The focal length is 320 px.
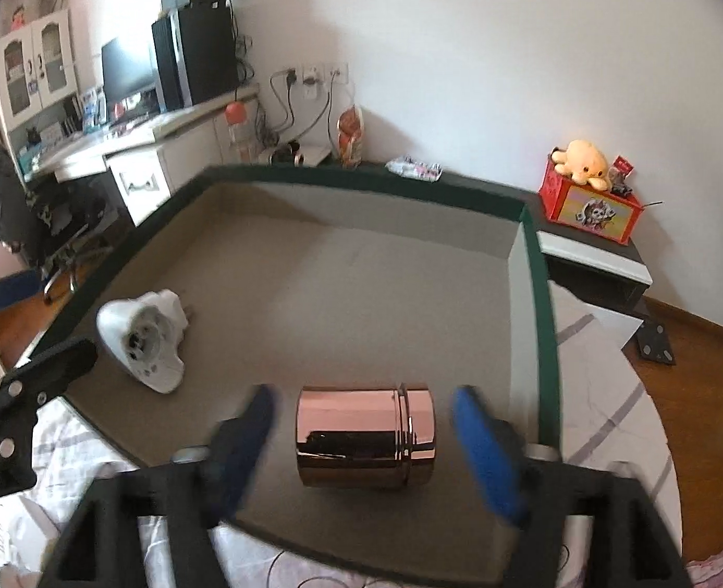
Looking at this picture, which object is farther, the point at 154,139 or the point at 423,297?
the point at 154,139

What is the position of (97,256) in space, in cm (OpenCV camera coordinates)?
(-160.8, -25.0, 146.6)

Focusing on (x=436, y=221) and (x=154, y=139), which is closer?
(x=436, y=221)

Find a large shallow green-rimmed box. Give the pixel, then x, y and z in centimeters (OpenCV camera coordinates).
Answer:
[541, 328], at (8.9, 1.6, 14.1)

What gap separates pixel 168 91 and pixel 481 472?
120.7 cm

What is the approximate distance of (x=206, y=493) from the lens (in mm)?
61

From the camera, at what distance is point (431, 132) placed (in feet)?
3.320

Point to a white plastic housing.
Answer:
(145, 337)

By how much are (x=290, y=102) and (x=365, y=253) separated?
1101mm

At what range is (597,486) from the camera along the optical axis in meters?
0.053

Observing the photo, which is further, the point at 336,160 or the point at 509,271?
the point at 336,160

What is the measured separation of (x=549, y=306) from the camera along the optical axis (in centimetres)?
13.9

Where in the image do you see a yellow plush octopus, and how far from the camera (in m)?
[586, 161], 0.716 m

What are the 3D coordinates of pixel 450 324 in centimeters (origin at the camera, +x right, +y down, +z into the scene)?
(5.7, 1.9, 19.9)

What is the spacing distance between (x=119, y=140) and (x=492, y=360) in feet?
3.665

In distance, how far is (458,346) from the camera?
18.7cm

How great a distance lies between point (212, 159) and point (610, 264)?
130.6cm

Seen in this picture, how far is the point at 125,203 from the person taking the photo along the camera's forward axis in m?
0.886

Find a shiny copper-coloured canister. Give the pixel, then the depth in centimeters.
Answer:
(366, 438), 8.6 centimeters

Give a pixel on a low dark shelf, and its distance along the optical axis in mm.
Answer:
(594, 260), 750 mm

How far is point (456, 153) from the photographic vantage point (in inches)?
40.82

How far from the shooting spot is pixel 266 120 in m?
1.119
